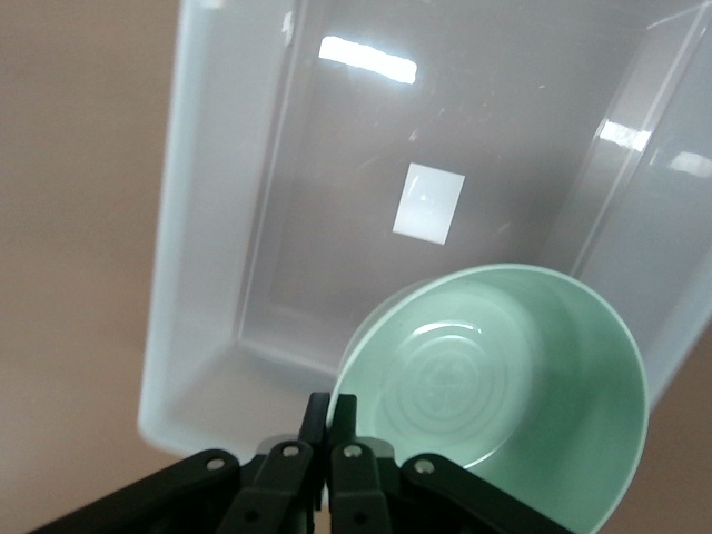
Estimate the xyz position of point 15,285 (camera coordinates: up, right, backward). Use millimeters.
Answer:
(-11, -280, -348)

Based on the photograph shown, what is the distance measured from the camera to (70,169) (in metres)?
0.307

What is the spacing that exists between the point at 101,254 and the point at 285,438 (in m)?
0.273

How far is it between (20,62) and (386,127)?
0.817ft

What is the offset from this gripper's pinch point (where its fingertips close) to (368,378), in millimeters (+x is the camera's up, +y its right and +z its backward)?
(13, 15, -32)

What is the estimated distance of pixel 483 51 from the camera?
24.5 cm

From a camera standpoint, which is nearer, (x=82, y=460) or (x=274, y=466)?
(x=274, y=466)

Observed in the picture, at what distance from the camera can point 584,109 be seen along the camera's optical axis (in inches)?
9.75

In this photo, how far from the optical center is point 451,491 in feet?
0.328

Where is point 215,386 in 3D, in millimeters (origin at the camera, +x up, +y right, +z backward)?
(-78, -98, -292)

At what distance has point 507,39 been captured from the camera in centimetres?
24.1

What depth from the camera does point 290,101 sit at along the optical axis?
0.887ft

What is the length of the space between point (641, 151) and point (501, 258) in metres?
0.100

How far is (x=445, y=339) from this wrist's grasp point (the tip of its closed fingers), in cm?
6.7

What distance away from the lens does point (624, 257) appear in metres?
0.264

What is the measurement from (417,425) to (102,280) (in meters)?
0.271

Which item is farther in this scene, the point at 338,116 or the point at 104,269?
the point at 104,269

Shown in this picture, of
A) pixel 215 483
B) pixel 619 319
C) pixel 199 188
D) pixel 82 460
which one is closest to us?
pixel 215 483

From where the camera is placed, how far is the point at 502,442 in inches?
7.92

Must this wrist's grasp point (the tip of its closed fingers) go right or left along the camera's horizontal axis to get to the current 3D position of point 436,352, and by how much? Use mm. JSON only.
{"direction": "right", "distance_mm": 46}

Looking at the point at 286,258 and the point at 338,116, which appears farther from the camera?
the point at 286,258

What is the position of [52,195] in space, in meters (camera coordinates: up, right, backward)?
(0.057, -0.227, -0.316)

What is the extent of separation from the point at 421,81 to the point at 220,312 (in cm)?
20.0

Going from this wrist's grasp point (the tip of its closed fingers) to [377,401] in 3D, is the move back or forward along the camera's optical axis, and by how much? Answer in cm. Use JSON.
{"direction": "forward", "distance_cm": 3.6}

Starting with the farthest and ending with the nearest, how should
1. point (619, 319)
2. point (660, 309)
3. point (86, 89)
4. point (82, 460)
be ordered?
point (82, 460) → point (86, 89) → point (660, 309) → point (619, 319)

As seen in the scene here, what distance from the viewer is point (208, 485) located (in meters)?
0.103

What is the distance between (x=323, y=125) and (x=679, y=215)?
221 mm
